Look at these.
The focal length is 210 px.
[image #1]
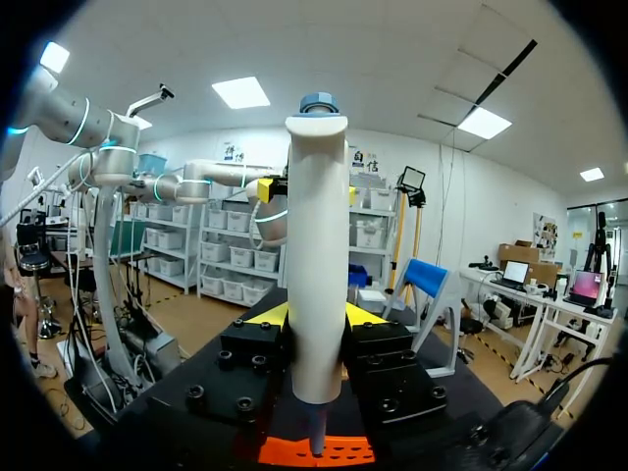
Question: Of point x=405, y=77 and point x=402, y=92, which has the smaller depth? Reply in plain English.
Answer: Point x=405, y=77, it seems.

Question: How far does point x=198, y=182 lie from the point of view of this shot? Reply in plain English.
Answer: About 0.70 m from the camera.

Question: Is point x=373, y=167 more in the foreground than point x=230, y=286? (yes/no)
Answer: No

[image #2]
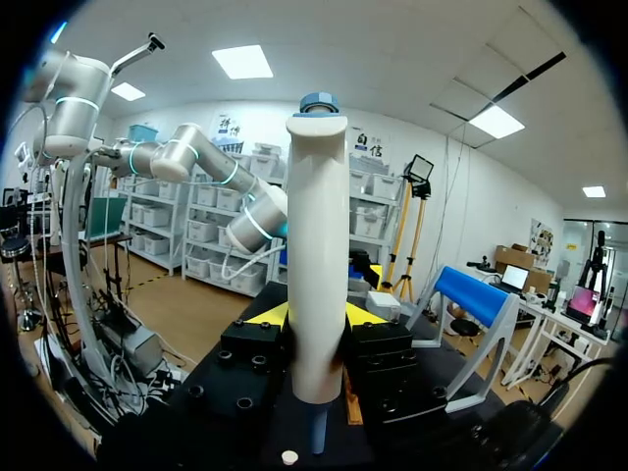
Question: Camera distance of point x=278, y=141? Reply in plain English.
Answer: Close to 2.55 m.

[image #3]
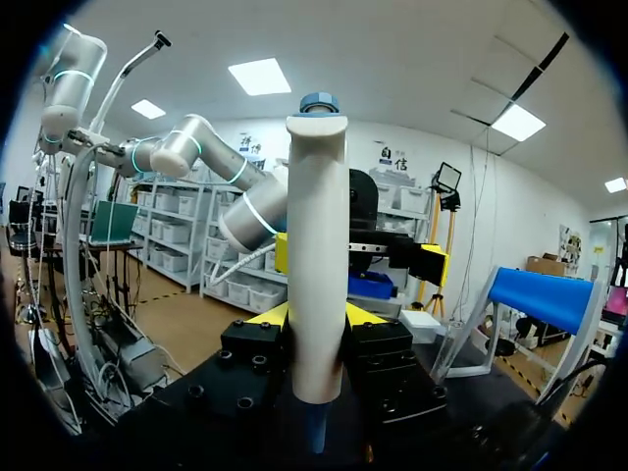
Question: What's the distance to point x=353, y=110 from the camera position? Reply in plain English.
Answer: The depth is 2.28 m.

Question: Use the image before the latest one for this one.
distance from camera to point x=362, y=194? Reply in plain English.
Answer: Close to 2.03 m.

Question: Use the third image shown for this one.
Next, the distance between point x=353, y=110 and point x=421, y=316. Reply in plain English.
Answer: My estimate is 2.47 m.

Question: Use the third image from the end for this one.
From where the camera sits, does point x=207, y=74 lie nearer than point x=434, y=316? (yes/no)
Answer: No

